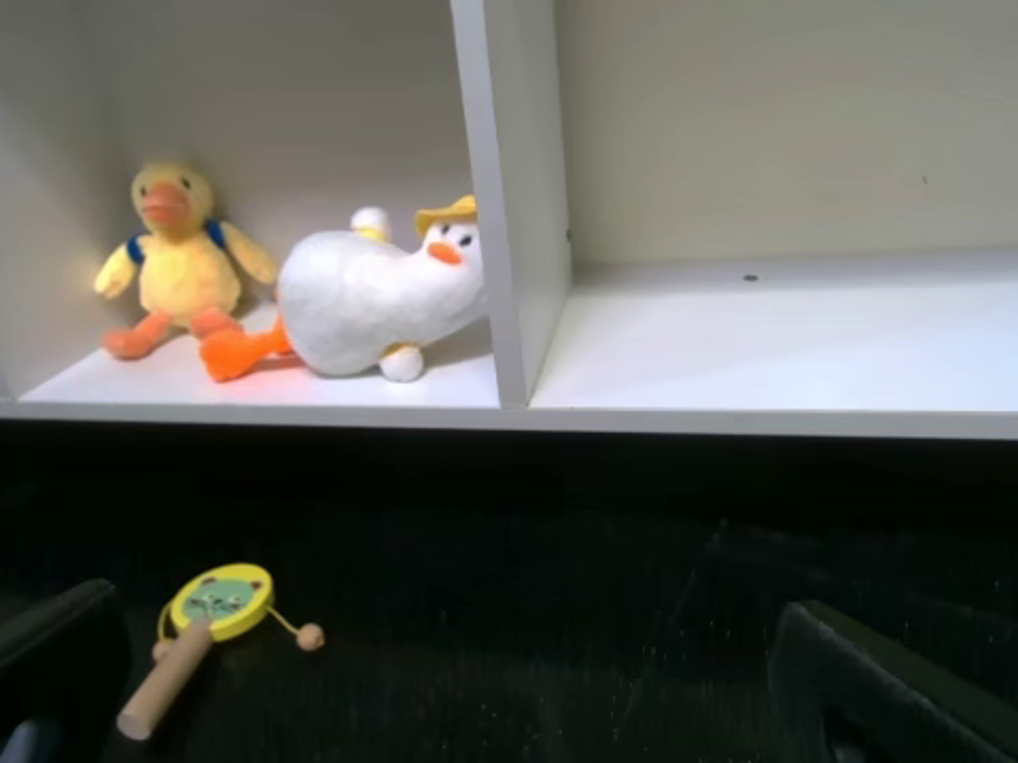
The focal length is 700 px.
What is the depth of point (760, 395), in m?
0.308
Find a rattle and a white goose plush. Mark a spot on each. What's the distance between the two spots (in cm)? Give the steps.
Rattle: at (219, 605), depth ~ 34.5 cm
White goose plush: at (374, 299), depth ~ 34.7 cm
Difference across the image ~ 17.1 cm
Depth difference = 34.7 - 34.5 = 0.2 cm
Total distance = sqrt(difference across the image**2 + depth difference**2) = sqrt(17.1**2 + 0.2**2) = 17.1 cm
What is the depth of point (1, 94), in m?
0.407
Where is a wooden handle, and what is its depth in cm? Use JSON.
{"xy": [145, 711], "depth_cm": 28.8}
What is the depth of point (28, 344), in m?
0.425
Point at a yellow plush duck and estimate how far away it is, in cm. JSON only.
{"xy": [177, 253], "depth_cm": 45.7}
